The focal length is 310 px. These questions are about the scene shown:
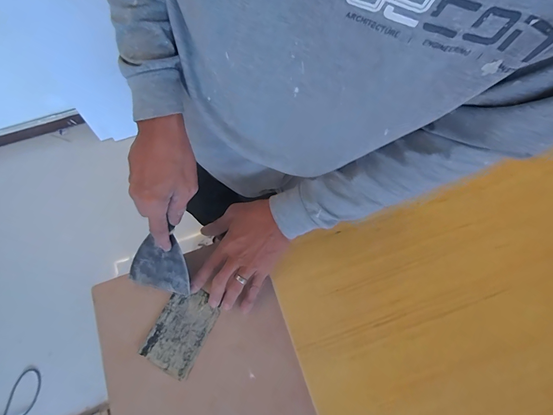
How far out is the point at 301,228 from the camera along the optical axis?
1.394ft

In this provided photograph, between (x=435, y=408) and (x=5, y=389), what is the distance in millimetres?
1477

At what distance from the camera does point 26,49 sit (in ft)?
3.23

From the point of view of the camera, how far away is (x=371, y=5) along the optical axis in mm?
185

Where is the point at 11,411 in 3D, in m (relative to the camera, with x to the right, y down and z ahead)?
(-0.972, 0.743, 1.129)

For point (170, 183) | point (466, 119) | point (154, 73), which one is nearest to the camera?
point (466, 119)

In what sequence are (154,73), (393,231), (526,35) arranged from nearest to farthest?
(526,35) → (154,73) → (393,231)

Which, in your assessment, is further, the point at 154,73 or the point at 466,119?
the point at 154,73

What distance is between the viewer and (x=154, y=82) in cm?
32.4

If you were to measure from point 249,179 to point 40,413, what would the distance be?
129.7cm

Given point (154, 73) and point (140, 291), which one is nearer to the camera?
point (154, 73)

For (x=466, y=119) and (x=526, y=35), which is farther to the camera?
(x=466, y=119)

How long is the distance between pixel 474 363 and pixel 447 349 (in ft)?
0.13

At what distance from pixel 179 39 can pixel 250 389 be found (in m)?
0.47

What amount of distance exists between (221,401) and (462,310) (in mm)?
373

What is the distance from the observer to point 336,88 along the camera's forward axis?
0.869 ft

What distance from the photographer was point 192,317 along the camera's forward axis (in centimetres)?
46.4

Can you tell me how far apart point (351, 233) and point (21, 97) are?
1432mm

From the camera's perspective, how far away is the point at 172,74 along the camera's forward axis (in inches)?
13.23

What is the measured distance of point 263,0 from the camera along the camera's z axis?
21.1 centimetres

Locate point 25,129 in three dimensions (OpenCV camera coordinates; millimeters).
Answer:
(-1184, -367, 1373)

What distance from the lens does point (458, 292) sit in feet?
1.58

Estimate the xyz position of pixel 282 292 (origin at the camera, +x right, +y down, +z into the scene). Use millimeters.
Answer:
(7, 124, 465)
